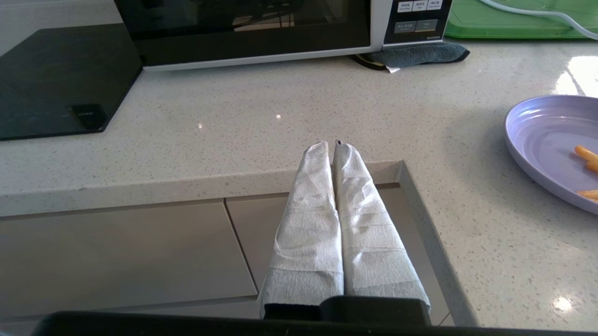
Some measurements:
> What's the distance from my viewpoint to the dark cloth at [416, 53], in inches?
19.2 in
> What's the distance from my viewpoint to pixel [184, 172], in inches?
13.9 in
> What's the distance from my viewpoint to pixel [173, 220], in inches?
16.3 in
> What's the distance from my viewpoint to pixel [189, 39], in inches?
17.6 in
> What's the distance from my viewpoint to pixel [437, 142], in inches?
14.4 in
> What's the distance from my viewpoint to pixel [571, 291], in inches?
9.2 in
